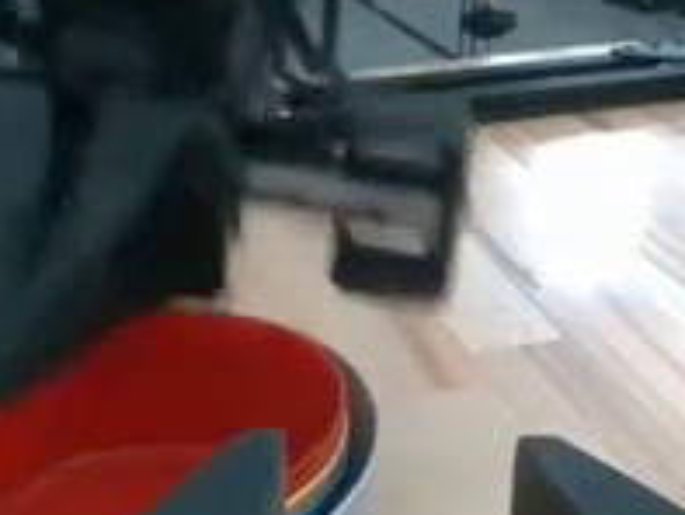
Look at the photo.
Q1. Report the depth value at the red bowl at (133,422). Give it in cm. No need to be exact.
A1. 34

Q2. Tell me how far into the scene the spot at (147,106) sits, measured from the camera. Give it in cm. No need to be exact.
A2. 26

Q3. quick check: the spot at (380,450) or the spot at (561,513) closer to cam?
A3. spot at (561,513)

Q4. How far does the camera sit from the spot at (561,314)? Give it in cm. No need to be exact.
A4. 51

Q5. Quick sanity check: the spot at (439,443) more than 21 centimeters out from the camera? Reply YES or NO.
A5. YES.

